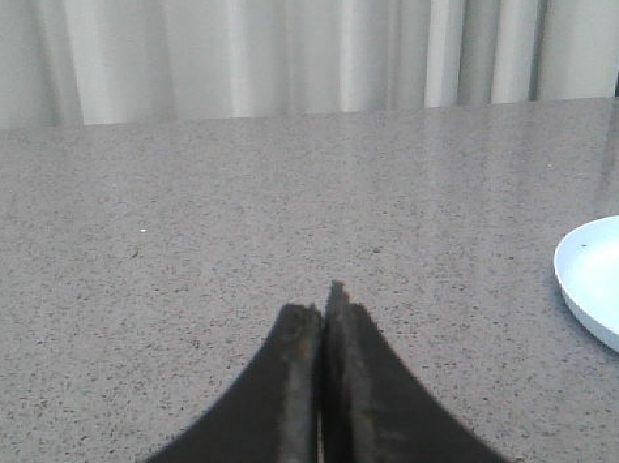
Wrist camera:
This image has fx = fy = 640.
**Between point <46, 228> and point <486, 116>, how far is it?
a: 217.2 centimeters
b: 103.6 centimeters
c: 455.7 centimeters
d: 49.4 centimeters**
d

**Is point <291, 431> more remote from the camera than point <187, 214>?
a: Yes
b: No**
b

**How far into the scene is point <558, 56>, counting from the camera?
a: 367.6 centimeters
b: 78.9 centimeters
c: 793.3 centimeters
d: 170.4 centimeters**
b

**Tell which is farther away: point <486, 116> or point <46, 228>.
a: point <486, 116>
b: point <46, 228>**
a

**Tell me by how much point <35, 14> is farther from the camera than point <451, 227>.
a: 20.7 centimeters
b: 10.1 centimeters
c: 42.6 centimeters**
a

